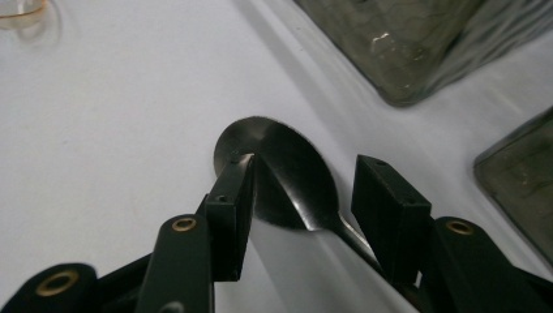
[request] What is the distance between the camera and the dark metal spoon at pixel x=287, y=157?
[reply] roughly 10.0 cm
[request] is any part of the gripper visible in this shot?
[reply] Yes, its two fingers are in view at the bottom.
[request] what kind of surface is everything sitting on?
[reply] a plain white surface
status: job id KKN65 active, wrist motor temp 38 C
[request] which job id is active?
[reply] The active job id is KKN65.
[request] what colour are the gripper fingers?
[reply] black
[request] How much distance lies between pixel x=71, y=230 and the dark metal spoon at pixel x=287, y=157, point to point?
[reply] roughly 8.9 cm
